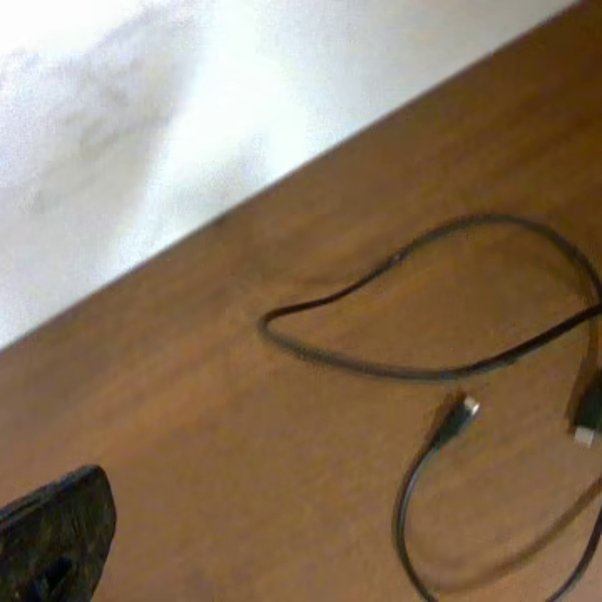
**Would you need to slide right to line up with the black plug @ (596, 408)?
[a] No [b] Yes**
b

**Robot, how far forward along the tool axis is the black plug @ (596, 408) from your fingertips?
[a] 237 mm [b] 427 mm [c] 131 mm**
a

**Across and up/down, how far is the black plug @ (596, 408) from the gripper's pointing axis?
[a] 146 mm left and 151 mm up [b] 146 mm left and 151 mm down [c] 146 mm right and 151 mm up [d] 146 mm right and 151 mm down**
d

